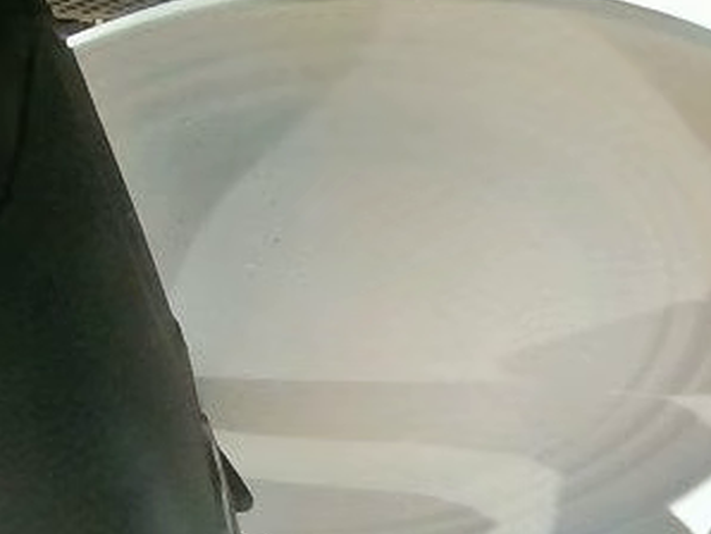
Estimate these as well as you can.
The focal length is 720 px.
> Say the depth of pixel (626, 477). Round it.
Depth: 7 inches.
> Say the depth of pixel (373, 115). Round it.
Depth: 5 inches.
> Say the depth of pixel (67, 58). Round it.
Depth: 2 inches.
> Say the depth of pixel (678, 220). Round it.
Depth: 5 inches.
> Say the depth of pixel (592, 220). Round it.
Depth: 5 inches.
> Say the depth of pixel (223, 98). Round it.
Depth: 4 inches.
